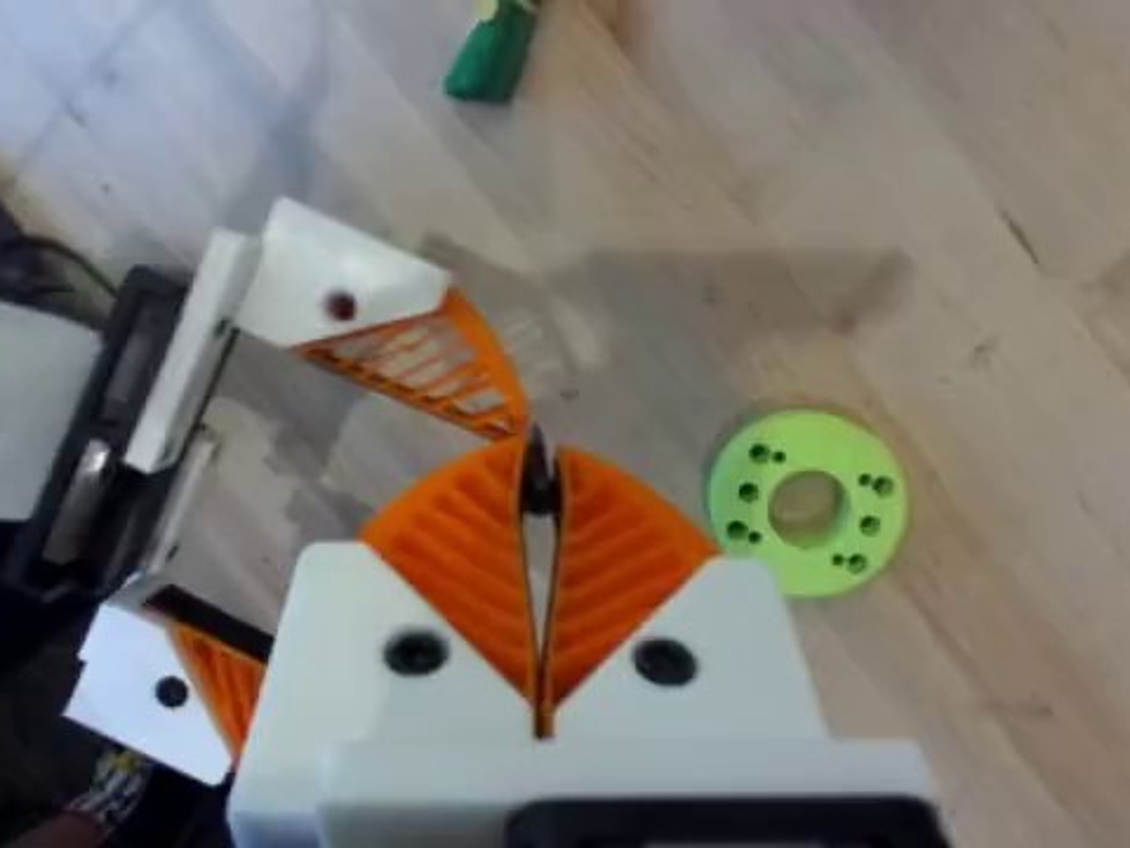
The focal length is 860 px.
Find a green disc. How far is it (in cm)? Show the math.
Pixel: (803, 481)
Endpoints: (727, 443), (890, 556)
Span in pixels = sqrt((890 - 727)**2 + (556 - 443)**2) = 198 px
True span ~ 9.1 cm
Depth = focal length * true span / span in pixels = 860 * 9.1 / 198 = 39.5 cm
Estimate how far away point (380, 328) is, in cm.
25.0
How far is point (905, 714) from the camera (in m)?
0.432
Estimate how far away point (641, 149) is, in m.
0.399
